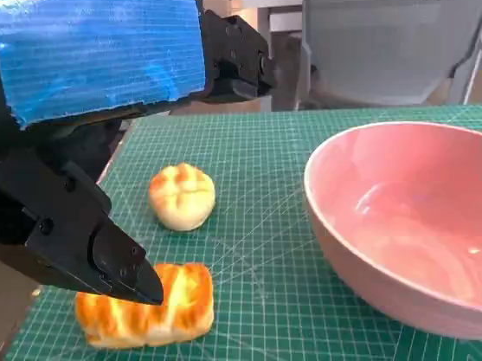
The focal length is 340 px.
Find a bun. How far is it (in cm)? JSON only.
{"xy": [181, 196], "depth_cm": 35.2}
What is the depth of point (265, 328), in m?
0.273
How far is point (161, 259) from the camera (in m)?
0.340
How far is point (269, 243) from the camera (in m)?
0.341
